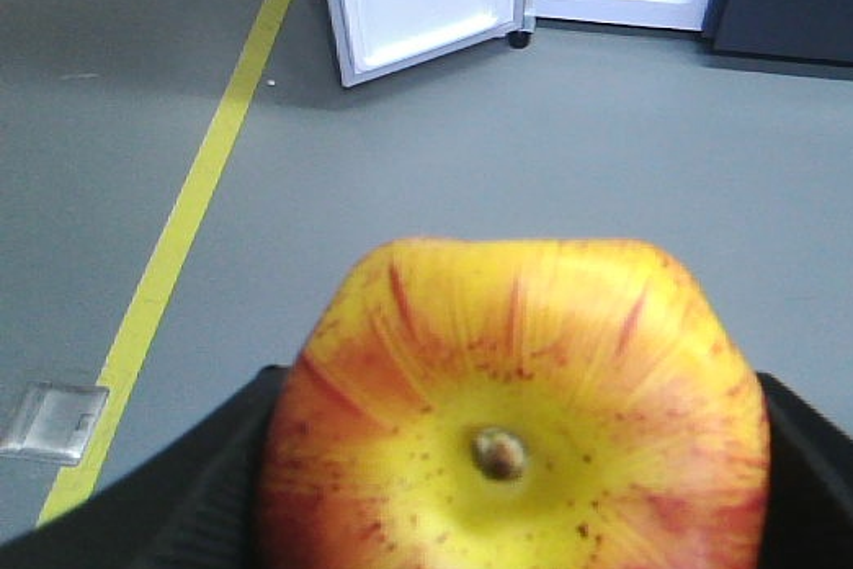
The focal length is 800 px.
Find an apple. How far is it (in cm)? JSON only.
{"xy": [517, 447], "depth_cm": 9.8}
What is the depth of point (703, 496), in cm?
9.3
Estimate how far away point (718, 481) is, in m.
0.094
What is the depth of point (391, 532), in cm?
9.2
